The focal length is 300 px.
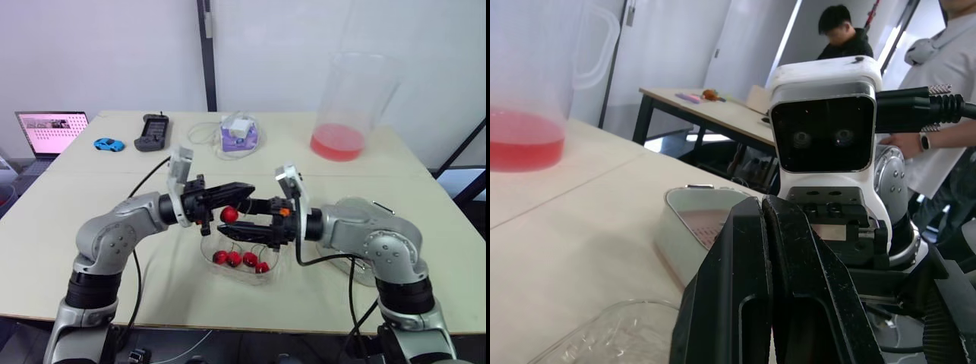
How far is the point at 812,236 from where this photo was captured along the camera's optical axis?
68mm

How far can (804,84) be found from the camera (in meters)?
0.118

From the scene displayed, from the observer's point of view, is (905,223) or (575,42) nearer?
(905,223)

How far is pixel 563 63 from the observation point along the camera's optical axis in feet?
1.379

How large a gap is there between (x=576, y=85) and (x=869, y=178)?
1.594 ft

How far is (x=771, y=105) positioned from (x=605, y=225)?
1.075 feet

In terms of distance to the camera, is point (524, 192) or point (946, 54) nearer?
point (524, 192)

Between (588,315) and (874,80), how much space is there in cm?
27.9

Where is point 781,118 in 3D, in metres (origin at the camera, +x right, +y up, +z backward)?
(0.020, 0.027, -0.125)

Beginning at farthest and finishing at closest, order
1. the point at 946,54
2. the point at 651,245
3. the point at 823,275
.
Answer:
the point at 946,54 → the point at 651,245 → the point at 823,275

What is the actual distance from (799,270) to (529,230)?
36.3cm

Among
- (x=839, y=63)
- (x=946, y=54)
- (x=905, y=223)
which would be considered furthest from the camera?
(x=946, y=54)

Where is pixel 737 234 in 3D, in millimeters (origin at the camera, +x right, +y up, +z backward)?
(1, -12, -69)

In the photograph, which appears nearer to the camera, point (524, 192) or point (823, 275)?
point (823, 275)

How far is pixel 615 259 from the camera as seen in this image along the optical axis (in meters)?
0.333

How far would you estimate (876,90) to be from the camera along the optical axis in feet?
0.392

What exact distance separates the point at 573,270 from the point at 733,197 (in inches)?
8.91

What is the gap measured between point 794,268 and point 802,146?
0.265 feet

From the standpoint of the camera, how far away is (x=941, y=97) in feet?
0.399

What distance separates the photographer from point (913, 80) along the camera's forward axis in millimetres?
1040

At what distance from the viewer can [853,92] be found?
0.365 ft

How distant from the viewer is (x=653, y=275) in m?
0.332

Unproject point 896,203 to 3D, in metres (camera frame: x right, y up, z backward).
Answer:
(0.135, -0.018, -0.245)
